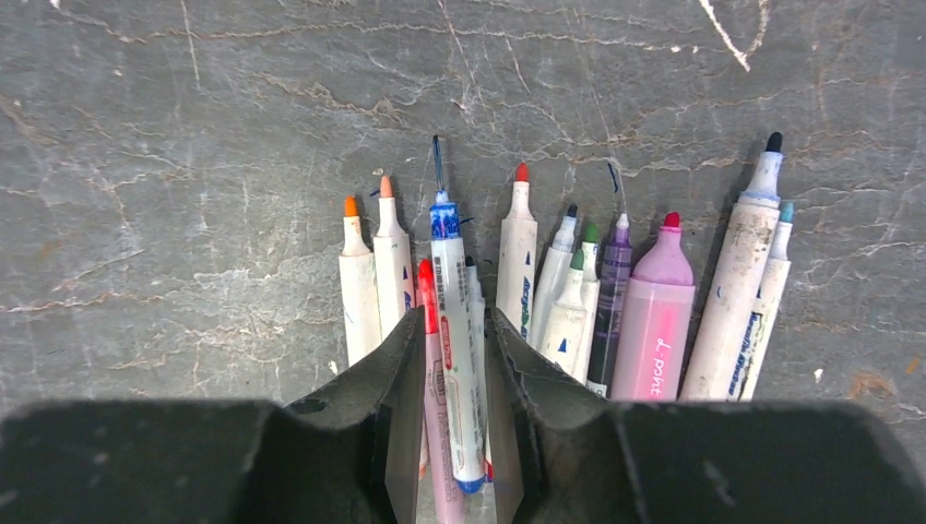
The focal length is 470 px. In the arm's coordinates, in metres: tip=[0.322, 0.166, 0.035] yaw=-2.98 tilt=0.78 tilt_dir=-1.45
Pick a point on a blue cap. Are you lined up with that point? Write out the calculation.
Blue cap: at (444, 215)
Going straight down, the gripper lands at: (454, 309)
Error right in the image ≈ -0.003 m
Error up in the image ≈ 0.032 m
Image right, in the arm's axes = (cos(yaw), sin(yaw)) = (cos(-2.98), sin(-2.98)) = (-0.987, -0.161)
Image up, in the arm's axes = (-sin(yaw), cos(yaw)) = (0.161, -0.987)
Move = error right × image right + error up × image up = -0.003 × (-0.987, -0.161) + 0.032 × (0.161, -0.987) = (0.008, -0.031) m
Target = tip + move = (0.322, 0.166) + (0.008, -0.031) = (0.330, 0.135) m
Distance to move = √(0.008² + (-0.031)²) = 0.032 m
Lined up (within 0.02 m)? 0.032 ≥ 0.02, so no
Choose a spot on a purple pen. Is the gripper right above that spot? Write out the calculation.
Purple pen: at (618, 251)
Going straight down, the gripper lands at: (454, 309)
Error right in the image ≈ 0.059 m
Error up in the image ≈ 0.019 m
Image right, in the arm's axes = (cos(yaw), sin(yaw)) = (cos(-2.98), sin(-2.98)) = (-0.987, -0.161)
Image up, in the arm's axes = (-sin(yaw), cos(yaw)) = (0.161, -0.987)
Move = error right × image right + error up × image up = 0.059 × (-0.987, -0.161) + 0.019 × (0.161, -0.987) = (-0.055, -0.028) m
Target = tip + move = (0.322, 0.166) + (-0.055, -0.028) = (0.267, 0.138) m
Distance to move = √((-0.055)² + (-0.028)²) = 0.062 m
Lined up (within 0.02 m)? 0.062 ≥ 0.02, so no
